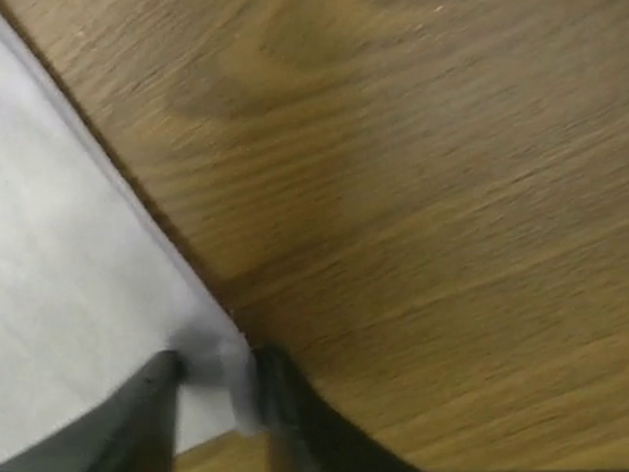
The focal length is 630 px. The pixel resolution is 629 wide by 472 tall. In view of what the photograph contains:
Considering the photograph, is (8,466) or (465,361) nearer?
(8,466)

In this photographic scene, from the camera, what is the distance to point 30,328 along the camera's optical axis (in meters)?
0.141

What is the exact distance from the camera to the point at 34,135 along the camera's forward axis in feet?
0.400

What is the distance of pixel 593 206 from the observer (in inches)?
5.05

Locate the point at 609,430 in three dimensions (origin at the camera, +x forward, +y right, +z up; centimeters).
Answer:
(15.0, 6.8, -4.5)

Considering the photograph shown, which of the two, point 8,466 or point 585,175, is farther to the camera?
point 585,175

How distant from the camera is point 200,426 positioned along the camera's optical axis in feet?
0.500

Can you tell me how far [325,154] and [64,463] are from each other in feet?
0.243

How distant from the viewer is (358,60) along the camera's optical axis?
4.60 inches

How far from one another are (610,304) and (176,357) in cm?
9.3

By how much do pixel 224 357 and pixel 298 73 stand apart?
2.54 inches

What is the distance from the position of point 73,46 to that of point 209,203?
39 millimetres

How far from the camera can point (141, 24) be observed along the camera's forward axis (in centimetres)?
11.4

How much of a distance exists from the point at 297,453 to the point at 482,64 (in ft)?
0.248

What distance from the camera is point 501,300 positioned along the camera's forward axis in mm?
137

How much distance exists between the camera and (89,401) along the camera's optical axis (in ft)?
0.492

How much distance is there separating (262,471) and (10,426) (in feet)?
0.222

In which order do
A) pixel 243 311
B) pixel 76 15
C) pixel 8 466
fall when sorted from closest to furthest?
pixel 8 466 → pixel 76 15 → pixel 243 311

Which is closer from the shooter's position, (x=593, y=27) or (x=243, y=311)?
(x=593, y=27)

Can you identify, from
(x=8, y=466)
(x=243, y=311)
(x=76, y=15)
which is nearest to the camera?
(x=8, y=466)

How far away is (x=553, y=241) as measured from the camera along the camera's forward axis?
13.1cm

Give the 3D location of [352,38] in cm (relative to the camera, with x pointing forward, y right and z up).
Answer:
(11.5, 0.6, 3.5)

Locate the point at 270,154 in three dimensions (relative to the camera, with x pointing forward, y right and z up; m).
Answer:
(0.124, -0.009, 0.016)
